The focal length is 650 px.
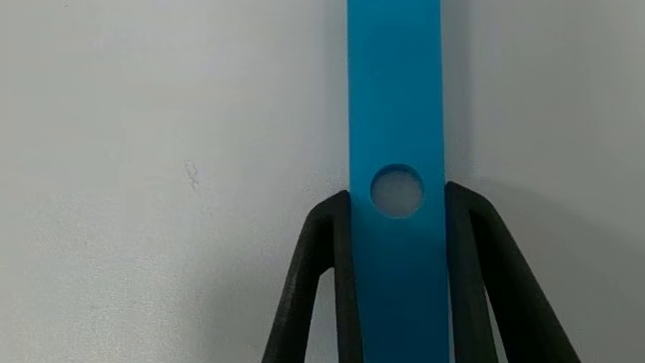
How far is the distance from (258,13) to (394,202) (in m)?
0.049

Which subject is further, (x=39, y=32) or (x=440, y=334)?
(x=39, y=32)

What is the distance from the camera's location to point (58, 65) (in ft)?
0.461

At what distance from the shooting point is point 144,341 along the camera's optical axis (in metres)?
0.129

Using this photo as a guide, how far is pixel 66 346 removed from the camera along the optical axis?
130mm

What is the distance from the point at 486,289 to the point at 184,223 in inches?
2.40

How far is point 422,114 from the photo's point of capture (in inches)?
4.84

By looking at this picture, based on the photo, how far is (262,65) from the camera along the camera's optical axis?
0.447ft

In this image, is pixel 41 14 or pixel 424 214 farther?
pixel 41 14

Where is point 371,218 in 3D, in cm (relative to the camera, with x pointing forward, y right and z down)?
(12.0, 0.9, 0.7)

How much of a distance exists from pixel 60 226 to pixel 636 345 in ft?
0.383

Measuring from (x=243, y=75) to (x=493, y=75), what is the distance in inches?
2.00

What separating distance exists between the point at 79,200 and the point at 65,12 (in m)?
0.040

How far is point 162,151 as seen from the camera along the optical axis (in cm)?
13.5

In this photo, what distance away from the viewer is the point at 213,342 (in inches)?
5.01

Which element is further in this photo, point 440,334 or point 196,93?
point 196,93

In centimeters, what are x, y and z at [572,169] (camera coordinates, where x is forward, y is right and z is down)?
(12.6, 4.9, -0.2)

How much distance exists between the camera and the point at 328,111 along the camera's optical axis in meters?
0.133

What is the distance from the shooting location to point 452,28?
134mm

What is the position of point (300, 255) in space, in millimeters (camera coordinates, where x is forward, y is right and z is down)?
(112, -4, 13)

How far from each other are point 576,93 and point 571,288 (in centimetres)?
3.9
